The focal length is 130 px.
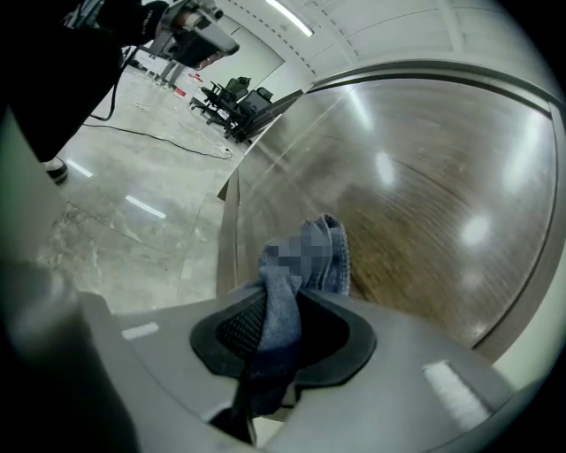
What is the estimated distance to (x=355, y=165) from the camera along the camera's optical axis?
0.12 metres

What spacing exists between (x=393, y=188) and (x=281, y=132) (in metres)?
0.41

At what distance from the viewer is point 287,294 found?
0.09 meters

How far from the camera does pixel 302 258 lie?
0.10 metres

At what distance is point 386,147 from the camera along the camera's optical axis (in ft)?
0.34

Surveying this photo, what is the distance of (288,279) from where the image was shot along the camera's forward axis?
9.2 centimetres

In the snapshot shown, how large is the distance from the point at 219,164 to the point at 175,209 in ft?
2.33

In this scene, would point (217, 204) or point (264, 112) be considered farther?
point (264, 112)

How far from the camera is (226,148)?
4.086ft

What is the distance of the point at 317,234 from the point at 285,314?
0.211 ft

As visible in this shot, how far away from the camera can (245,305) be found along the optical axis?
0.227 ft

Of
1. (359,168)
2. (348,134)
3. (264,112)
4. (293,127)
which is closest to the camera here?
(359,168)

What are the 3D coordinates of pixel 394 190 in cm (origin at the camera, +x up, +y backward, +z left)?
(2.7, -8.5, -8.3)

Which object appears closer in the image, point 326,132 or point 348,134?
point 348,134

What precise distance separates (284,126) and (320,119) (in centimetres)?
21.1

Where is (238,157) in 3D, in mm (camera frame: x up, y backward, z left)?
(844, -1488, 613)

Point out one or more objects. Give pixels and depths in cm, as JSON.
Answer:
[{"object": "blue cloth", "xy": [296, 266], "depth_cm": 9.6}]

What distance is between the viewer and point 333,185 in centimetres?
13.4
